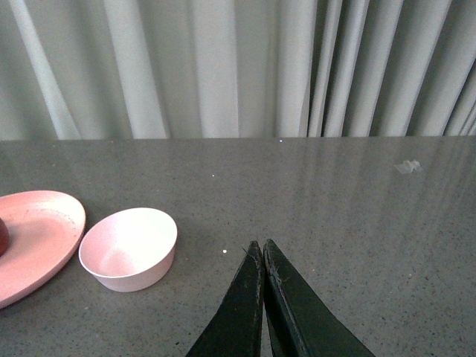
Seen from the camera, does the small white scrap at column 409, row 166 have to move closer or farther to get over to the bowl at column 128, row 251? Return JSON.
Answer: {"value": "closer"}
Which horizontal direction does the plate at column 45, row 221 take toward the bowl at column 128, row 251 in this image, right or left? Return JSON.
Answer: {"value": "right"}
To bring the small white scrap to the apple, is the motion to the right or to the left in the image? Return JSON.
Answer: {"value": "left"}
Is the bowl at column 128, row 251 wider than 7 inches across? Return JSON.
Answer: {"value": false}
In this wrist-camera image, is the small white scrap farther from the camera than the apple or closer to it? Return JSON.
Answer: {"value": "farther"}
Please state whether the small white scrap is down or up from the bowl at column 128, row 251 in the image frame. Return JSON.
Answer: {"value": "up"}
